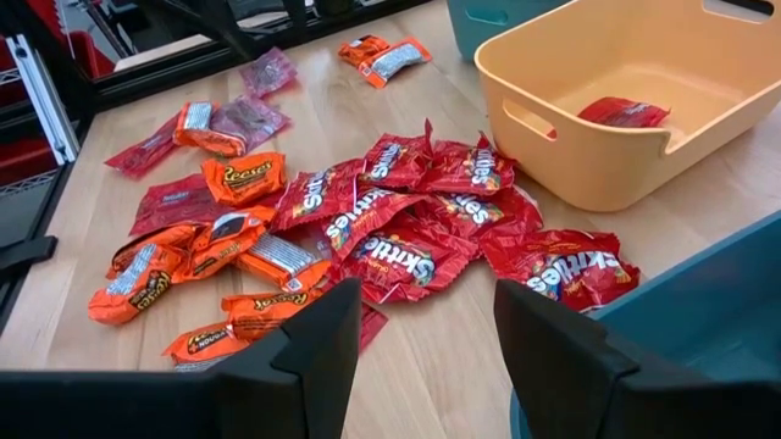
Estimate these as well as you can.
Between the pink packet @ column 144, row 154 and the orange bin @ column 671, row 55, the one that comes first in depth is the orange bin.
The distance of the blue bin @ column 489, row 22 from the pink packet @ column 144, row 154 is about 37.7 cm.
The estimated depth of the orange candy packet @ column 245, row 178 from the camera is 33.7 cm.
